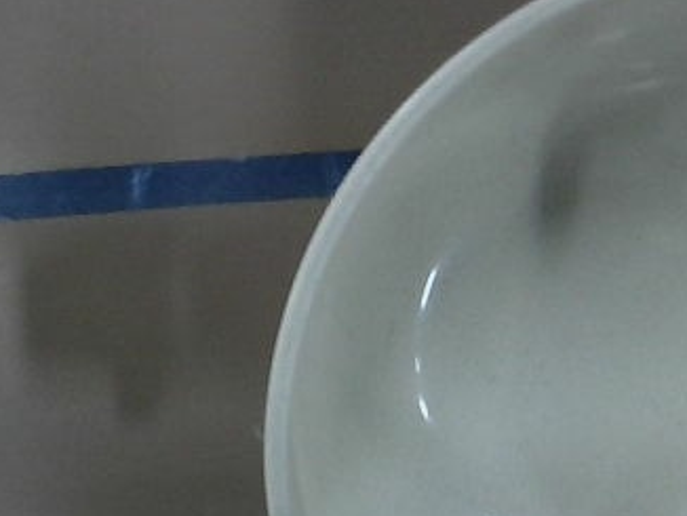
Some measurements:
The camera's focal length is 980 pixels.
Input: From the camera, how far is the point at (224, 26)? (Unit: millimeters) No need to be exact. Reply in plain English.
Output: The distance between the camera and the point at (224, 26) comes out to 202 mm.
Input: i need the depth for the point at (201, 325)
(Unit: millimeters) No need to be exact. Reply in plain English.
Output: The point at (201, 325) is at a depth of 210 mm.
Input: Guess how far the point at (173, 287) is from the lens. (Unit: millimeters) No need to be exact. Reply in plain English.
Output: Relative to the camera, the point at (173, 287) sits at a depth of 208 mm.
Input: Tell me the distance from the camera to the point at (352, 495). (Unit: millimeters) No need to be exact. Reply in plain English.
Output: From the lens, the point at (352, 495) is about 188 mm away.
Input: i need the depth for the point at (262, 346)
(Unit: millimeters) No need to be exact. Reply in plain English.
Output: Along the camera's viewing axis, the point at (262, 346) is 213 mm out.
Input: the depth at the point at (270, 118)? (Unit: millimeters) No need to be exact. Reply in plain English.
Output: Along the camera's viewing axis, the point at (270, 118) is 206 mm out.
